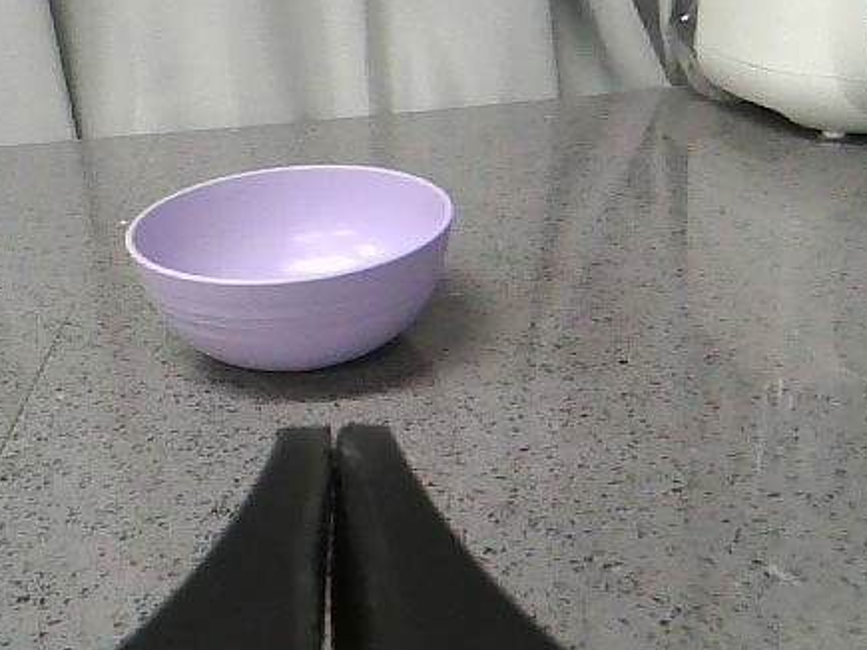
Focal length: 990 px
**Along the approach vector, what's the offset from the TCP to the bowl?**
0.33 m

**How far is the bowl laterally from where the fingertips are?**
left by 0.02 m

